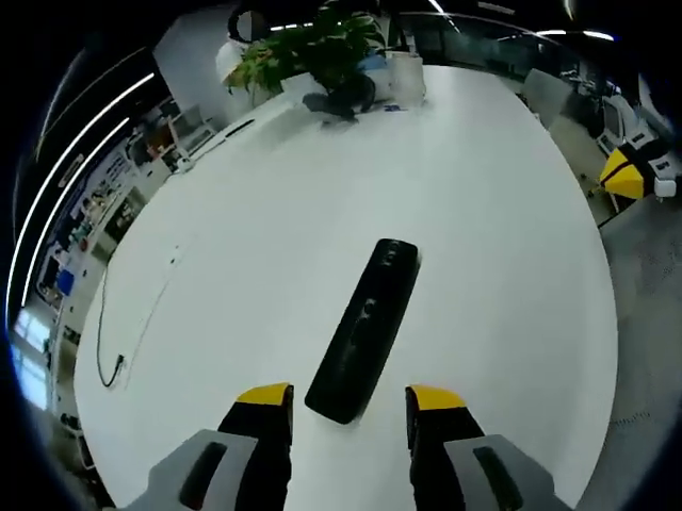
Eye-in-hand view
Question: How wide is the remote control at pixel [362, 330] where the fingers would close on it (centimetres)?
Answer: about 4.4 centimetres

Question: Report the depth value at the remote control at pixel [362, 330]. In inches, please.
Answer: about 6.4 inches

